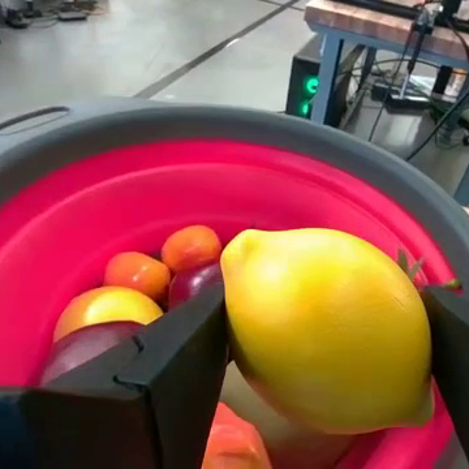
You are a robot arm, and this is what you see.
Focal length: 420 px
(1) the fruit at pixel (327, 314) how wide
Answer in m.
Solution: Around 0.043 m.
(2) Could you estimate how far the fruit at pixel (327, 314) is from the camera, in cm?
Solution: Around 8.3 cm.
